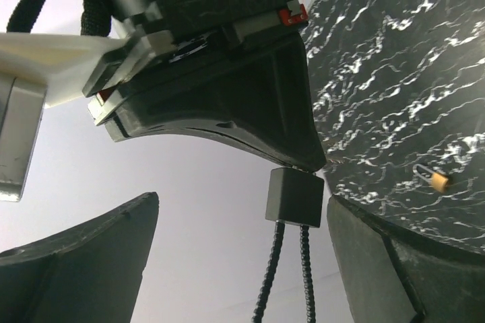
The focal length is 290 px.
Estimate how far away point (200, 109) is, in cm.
12.0
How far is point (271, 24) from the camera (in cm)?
12.7
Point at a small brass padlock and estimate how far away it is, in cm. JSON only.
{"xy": [434, 177], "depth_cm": 53.6}
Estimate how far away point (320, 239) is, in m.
0.875
